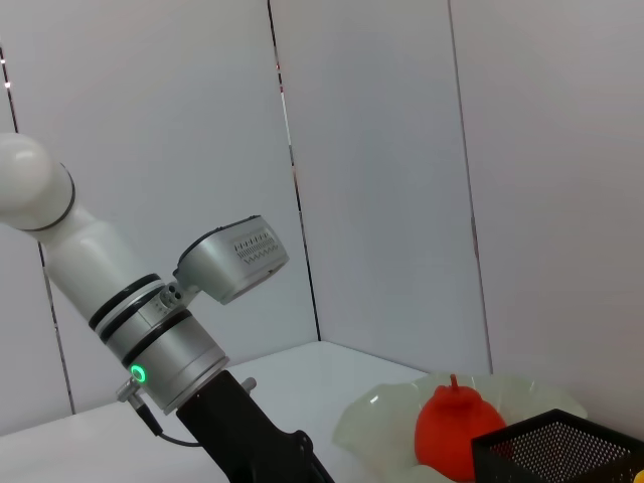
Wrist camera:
Prompt: depth check: point x=534, y=426 vs point x=372, y=221, which is farther
Answer in a sentence.
Response: I think point x=372, y=221.

Prompt: For this image, determine the depth of point x=68, y=328. Measure in centimetres. A rough figure will do. Answer in a sentence.
Response: That's 88 centimeters.

Prompt: Which sits in front relative to the camera, point x=63, y=201 or point x=327, y=201? Answer in a sentence.
Response: It's point x=63, y=201.

